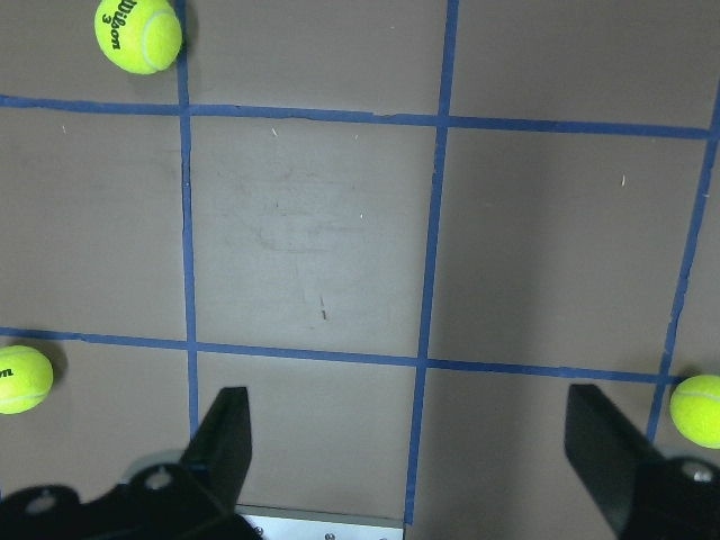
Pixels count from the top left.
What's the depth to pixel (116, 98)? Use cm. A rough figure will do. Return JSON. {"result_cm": 49}
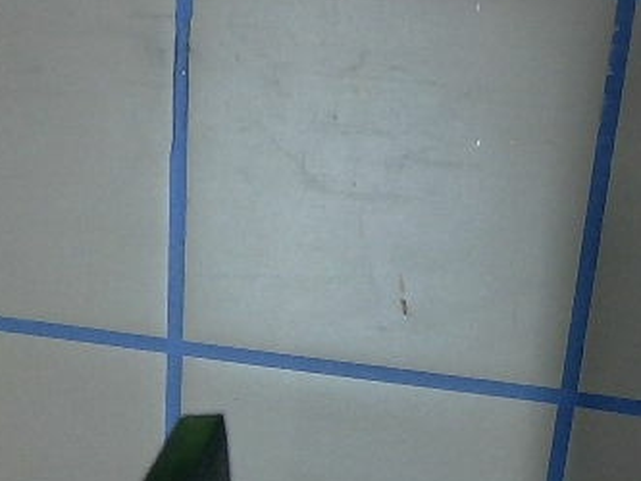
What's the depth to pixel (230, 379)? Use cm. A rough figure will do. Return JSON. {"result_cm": 56}
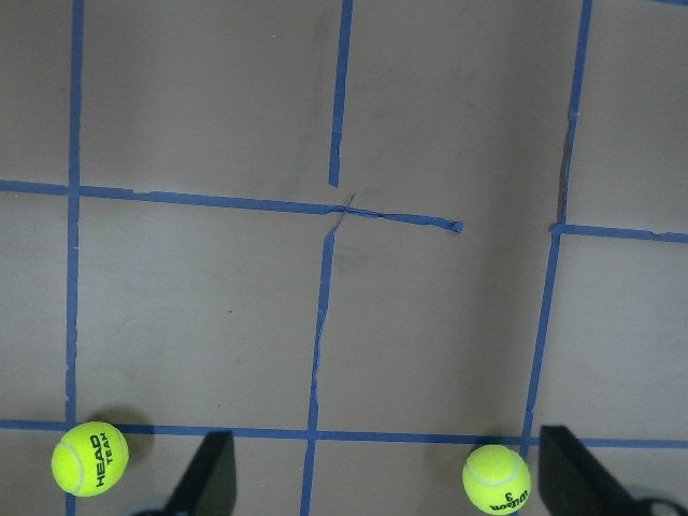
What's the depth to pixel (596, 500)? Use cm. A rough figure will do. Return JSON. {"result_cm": 11}
